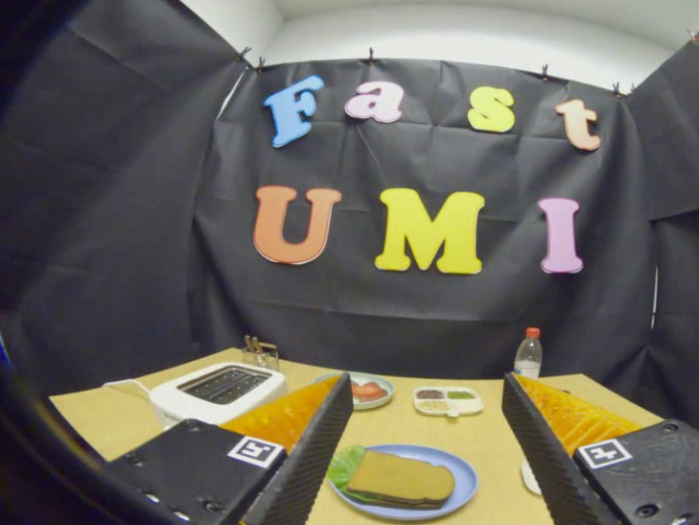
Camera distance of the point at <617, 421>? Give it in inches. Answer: Approximately 2.5 in.
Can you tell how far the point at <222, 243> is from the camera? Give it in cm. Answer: That's 107.6 cm.
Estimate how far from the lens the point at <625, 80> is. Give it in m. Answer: I'd say 0.738 m.
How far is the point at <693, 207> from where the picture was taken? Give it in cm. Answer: It's about 49.0 cm away.
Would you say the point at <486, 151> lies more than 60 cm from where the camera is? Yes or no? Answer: yes
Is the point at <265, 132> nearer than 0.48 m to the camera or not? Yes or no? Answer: no
